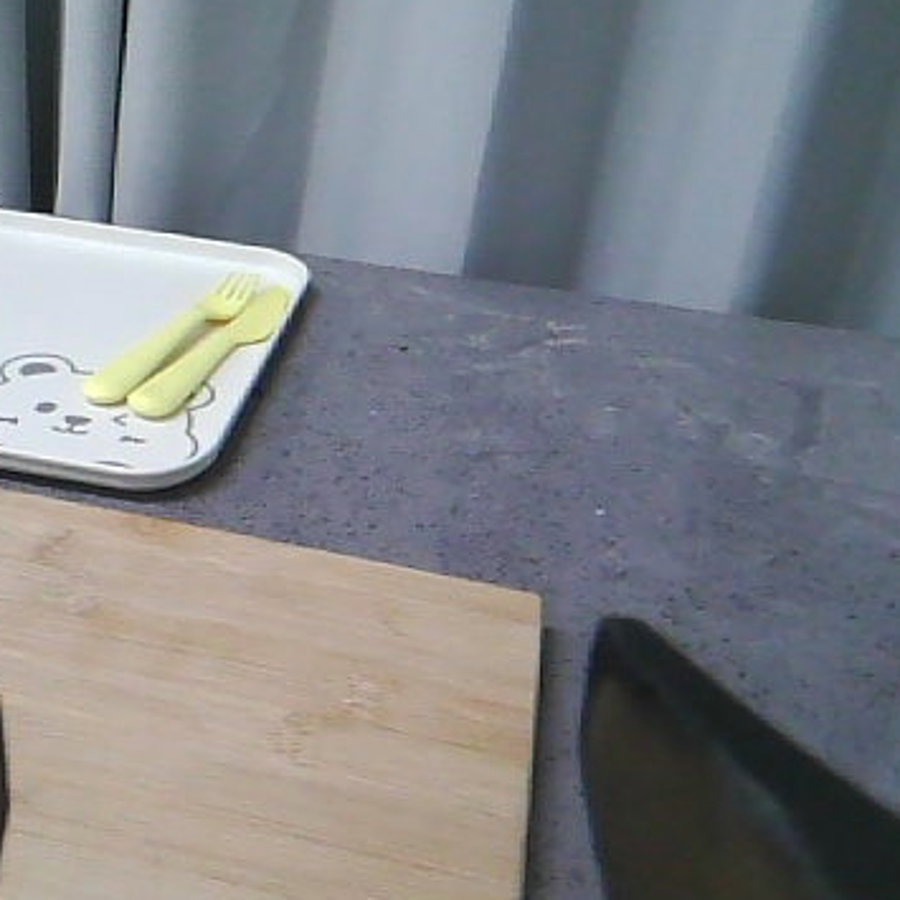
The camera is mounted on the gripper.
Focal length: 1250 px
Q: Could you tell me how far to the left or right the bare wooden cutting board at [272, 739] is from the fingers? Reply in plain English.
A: Probably 0.006m left.
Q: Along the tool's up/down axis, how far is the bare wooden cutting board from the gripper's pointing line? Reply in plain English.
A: A correction of 0.154m down.
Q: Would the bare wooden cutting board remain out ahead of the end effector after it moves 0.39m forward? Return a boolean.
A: false
